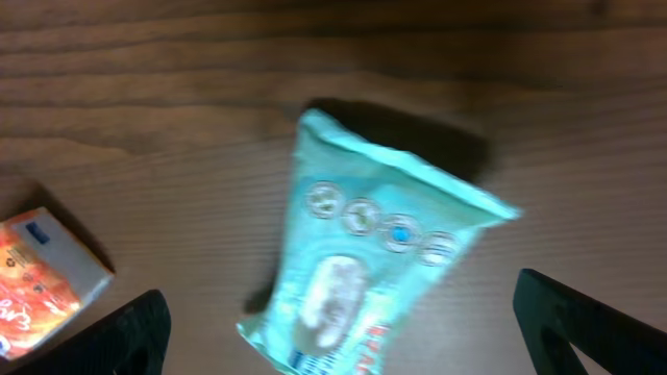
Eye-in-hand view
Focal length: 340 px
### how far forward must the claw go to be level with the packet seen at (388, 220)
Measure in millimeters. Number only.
33

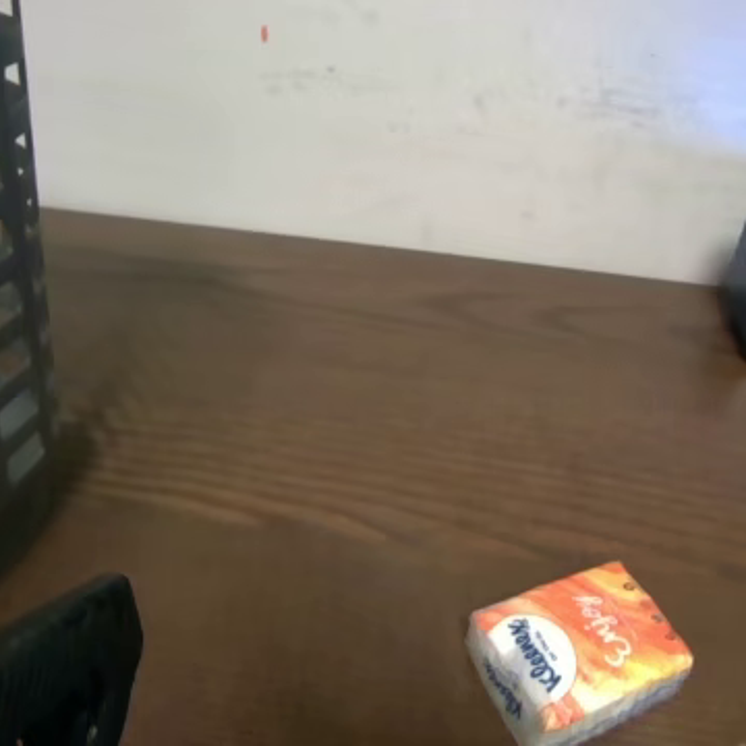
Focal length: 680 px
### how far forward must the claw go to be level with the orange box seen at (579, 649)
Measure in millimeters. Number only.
102

